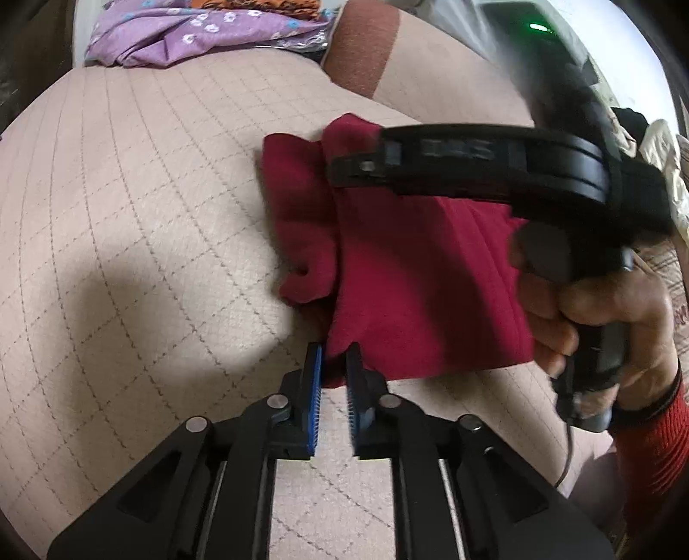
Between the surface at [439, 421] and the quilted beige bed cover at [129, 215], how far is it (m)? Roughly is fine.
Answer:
0.20 meters
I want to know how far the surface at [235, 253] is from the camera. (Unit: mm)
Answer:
150 millimeters
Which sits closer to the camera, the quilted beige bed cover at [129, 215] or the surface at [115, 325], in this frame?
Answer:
The surface at [115, 325]
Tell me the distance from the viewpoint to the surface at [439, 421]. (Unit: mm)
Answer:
71 millimeters
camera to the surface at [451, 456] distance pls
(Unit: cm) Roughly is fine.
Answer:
6 centimeters
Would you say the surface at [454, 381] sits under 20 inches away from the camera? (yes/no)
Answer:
Yes
